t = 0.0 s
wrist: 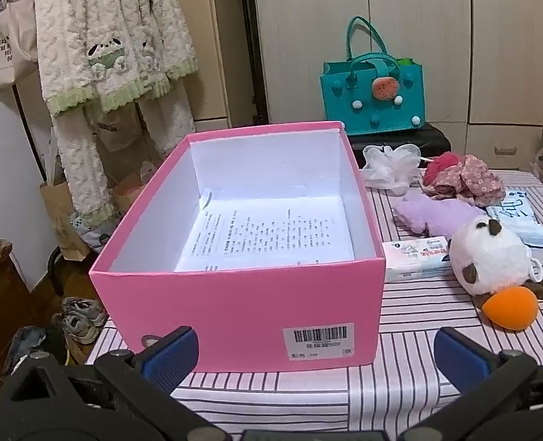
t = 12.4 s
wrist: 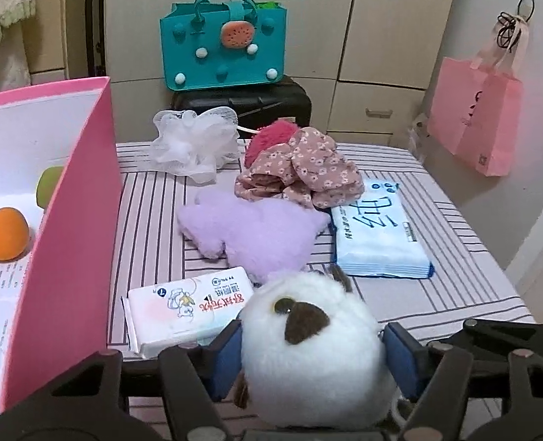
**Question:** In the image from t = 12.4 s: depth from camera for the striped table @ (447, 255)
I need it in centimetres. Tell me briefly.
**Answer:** The striped table @ (447, 255) sits 30.7 centimetres from the camera.

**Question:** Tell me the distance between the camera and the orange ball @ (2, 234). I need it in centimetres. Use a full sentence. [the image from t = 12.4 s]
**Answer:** The z-distance from the camera to the orange ball @ (2, 234) is 22.7 centimetres.

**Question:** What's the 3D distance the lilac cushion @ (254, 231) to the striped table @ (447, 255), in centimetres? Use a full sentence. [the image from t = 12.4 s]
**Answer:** The vector from the lilac cushion @ (254, 231) to the striped table @ (447, 255) has a length of 17.9 centimetres.

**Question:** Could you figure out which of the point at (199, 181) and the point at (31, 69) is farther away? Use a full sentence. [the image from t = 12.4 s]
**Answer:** Ranking the point at (199, 181) and the point at (31, 69) by depth, the farther comes out as the point at (31, 69).

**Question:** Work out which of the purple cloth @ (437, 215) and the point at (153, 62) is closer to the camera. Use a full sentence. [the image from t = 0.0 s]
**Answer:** Between the purple cloth @ (437, 215) and the point at (153, 62), the one more in the foreground is the purple cloth @ (437, 215).

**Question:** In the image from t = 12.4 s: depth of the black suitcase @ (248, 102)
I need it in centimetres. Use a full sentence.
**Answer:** The z-distance from the camera to the black suitcase @ (248, 102) is 87.0 centimetres.

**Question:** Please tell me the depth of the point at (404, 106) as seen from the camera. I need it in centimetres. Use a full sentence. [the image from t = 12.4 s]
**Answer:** From the look of it, the point at (404, 106) is 120.2 centimetres from the camera.

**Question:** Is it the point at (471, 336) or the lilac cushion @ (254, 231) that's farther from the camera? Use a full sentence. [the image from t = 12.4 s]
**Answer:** Of the point at (471, 336) and the lilac cushion @ (254, 231), the one with the larger depth is the lilac cushion @ (254, 231).

